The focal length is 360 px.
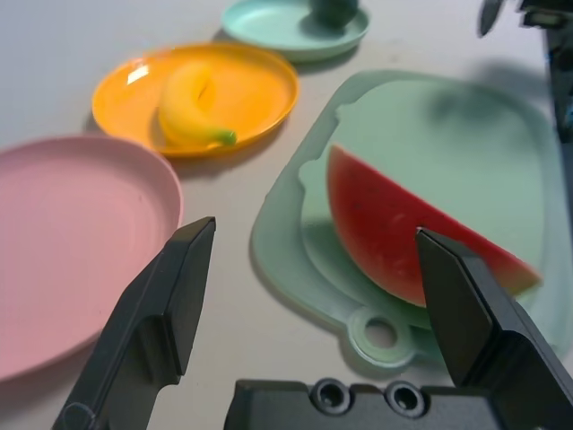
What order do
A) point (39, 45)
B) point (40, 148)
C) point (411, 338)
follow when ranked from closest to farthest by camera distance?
point (411, 338), point (40, 148), point (39, 45)

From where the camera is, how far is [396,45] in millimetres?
472

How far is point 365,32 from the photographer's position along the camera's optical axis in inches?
17.79

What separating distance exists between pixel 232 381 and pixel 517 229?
23.1 cm

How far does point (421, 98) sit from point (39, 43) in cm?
49.4

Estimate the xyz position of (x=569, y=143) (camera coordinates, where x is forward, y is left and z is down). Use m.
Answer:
(0.336, -0.270, -0.068)

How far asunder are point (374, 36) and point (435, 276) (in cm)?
47.0

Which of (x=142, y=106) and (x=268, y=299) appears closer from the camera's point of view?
(x=268, y=299)

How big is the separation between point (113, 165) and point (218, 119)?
0.108 meters

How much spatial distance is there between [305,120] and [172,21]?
0.302 meters

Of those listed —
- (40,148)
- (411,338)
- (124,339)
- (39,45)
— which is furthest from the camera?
(39,45)

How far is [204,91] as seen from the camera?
0.371 meters

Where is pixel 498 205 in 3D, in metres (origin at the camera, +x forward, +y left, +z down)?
(0.281, -0.169, -0.008)

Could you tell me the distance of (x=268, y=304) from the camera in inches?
9.11

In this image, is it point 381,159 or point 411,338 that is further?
point 381,159

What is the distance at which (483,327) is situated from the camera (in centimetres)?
8.3

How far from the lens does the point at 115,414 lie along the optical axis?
6.6cm

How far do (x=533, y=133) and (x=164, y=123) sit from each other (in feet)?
1.162

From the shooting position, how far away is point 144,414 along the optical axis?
0.261ft

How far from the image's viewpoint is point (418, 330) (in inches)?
8.52

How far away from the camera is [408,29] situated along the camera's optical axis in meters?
0.507

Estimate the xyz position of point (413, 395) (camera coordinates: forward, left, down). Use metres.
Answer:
(0.060, -0.022, 0.031)

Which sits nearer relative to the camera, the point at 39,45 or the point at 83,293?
the point at 83,293
